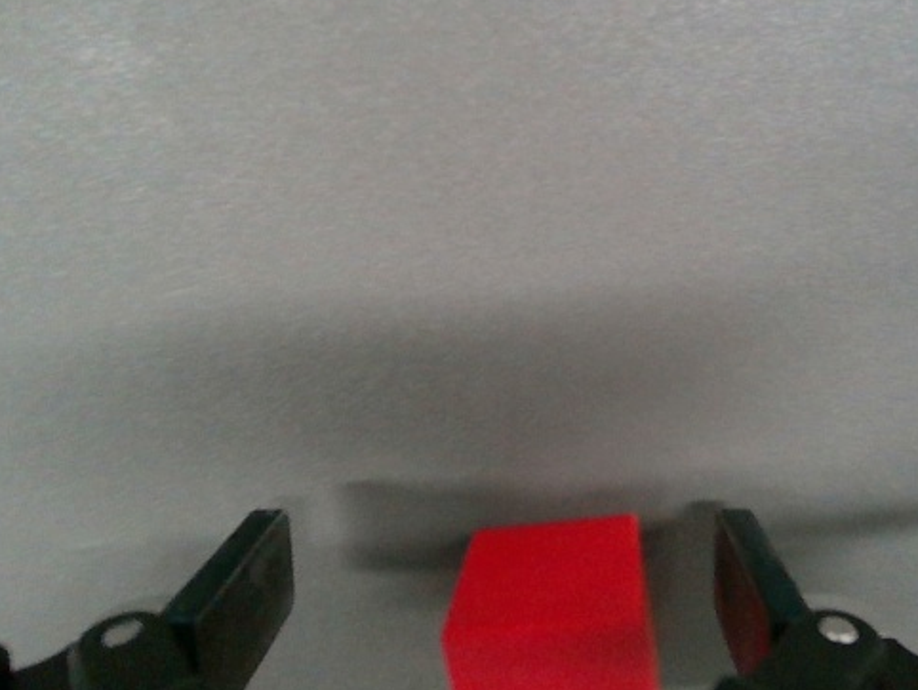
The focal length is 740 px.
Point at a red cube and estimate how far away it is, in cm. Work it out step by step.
Location: (551, 628)
Endpoints: (442, 642), (650, 622)
Apparent span = √((650 − 442)² + (642 − 622)²) = 209 px
True span ≈ 3.6 cm
Distance from the camera = focal length × true span ÷ apparent span = 740 × 3.6 ÷ 209 = 12.7 cm
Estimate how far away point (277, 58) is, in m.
0.141
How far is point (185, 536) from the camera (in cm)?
16.0
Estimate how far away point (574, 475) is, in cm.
15.2
